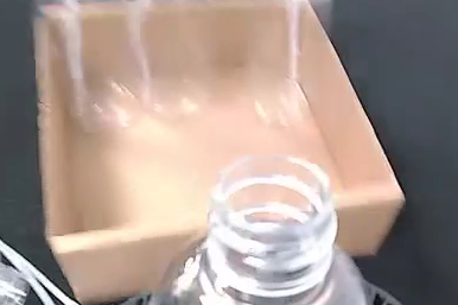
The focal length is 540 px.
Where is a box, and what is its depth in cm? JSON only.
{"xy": [126, 190], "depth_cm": 28.0}
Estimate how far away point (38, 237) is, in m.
0.263
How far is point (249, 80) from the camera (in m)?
0.317
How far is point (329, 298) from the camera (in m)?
0.097
